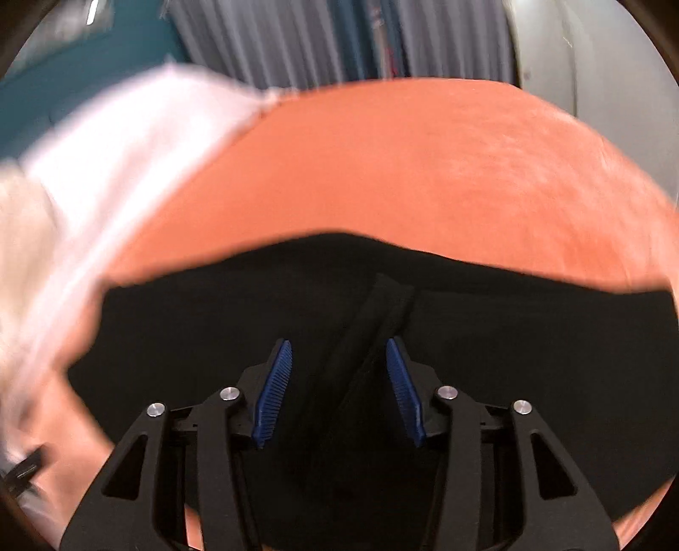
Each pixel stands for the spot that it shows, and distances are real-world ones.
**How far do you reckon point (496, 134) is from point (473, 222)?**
Approx. 350 mm.

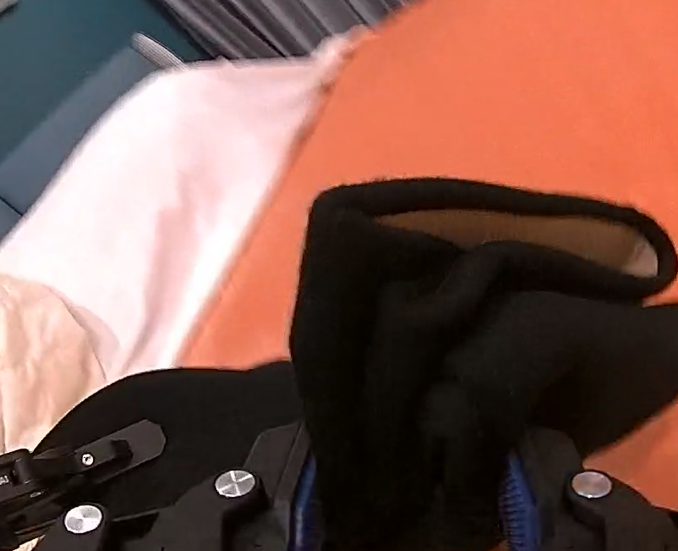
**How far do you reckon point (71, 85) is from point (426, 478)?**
Approx. 2208 mm.

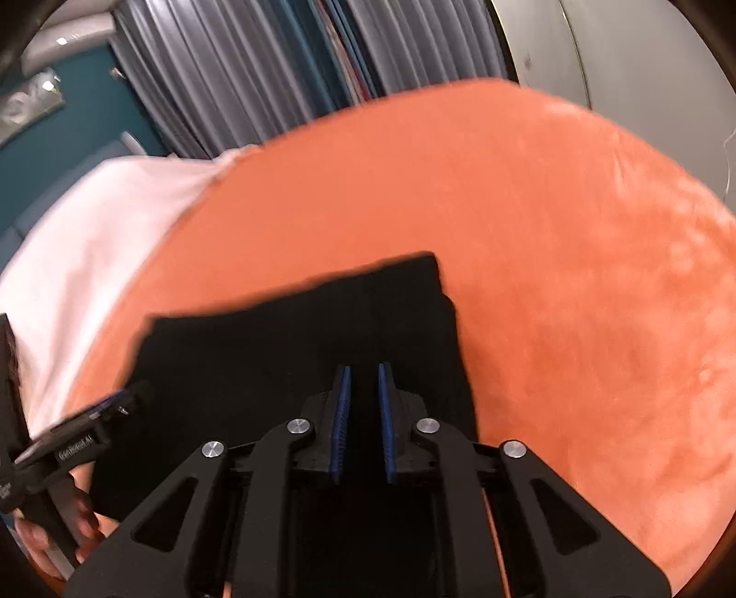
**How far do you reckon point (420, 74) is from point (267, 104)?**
Approx. 892 mm.

